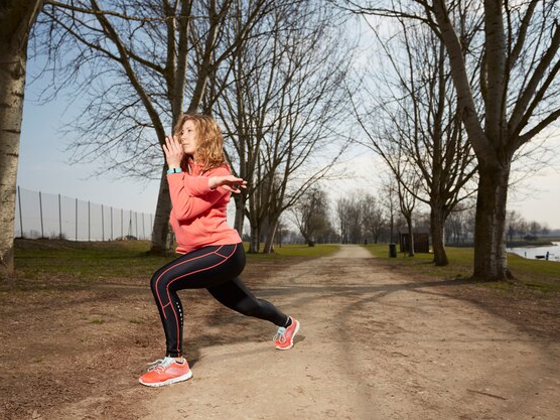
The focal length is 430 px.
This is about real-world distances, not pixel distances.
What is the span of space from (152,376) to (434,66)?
1901cm

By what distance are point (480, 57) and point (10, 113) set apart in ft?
45.4

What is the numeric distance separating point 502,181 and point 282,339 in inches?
343

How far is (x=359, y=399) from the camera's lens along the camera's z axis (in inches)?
115

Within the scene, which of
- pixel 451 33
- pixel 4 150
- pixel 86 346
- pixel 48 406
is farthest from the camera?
pixel 451 33

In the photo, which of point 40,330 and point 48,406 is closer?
point 48,406

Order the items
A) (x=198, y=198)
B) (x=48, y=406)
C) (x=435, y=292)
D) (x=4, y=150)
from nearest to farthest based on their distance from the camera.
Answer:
(x=48, y=406), (x=198, y=198), (x=4, y=150), (x=435, y=292)

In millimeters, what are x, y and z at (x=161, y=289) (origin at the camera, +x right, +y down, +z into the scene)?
(-913, 613, 3300)

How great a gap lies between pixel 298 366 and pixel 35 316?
3.05 m

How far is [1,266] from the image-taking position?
678cm

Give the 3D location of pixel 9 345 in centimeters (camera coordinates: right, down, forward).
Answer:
(-234, 118, 367)

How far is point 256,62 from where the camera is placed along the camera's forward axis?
72.6 feet

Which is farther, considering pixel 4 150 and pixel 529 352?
pixel 4 150

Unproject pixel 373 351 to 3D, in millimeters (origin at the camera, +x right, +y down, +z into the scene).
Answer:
(895, 1357, 4173)

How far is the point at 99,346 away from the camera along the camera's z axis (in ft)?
13.0

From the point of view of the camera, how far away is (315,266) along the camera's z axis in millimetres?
17434

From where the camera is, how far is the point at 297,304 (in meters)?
6.96

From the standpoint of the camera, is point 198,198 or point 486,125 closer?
point 198,198

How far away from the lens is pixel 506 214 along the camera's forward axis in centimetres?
1046

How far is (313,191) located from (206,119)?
34512 millimetres

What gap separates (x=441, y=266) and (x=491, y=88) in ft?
31.2

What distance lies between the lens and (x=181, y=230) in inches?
133

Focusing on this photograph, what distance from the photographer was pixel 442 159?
19.6 metres
